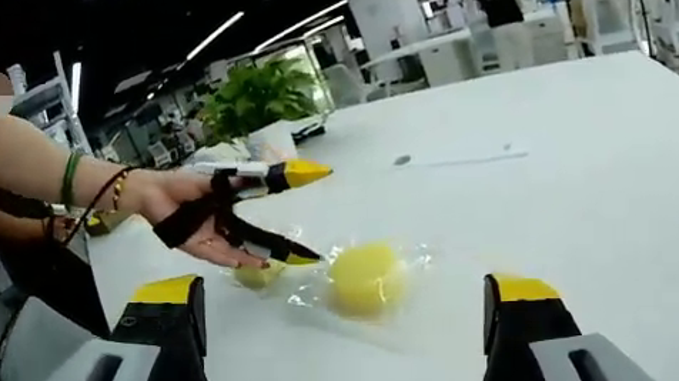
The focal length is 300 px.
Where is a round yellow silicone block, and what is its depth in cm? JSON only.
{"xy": [365, 273], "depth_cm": 28.4}
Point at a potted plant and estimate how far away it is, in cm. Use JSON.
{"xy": [254, 106], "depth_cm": 79.5}
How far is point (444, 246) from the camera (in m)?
0.325
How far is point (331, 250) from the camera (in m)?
0.407
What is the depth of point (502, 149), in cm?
47.1
